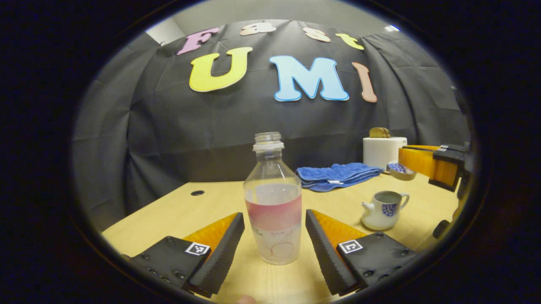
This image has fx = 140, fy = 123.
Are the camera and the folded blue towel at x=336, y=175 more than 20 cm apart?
yes
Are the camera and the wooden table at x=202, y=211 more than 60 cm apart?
no
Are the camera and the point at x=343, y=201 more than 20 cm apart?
yes
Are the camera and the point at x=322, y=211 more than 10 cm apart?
yes
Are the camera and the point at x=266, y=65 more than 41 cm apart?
yes
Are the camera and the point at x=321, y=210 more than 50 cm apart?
no
